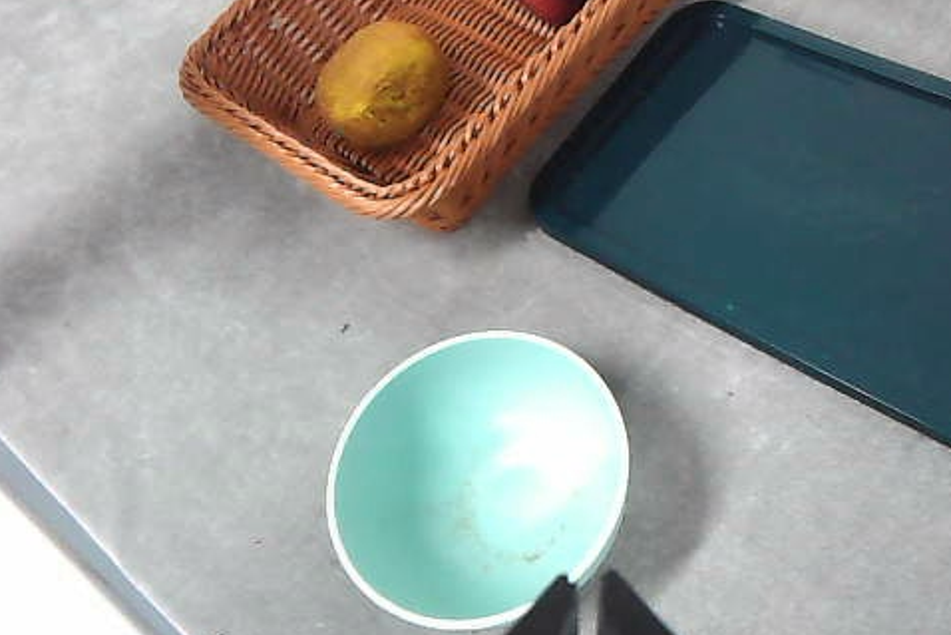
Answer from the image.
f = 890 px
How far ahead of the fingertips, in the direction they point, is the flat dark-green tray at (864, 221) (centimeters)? Around 30.6 cm to go.
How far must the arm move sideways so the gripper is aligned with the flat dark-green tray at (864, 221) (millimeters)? 128 mm right or so.
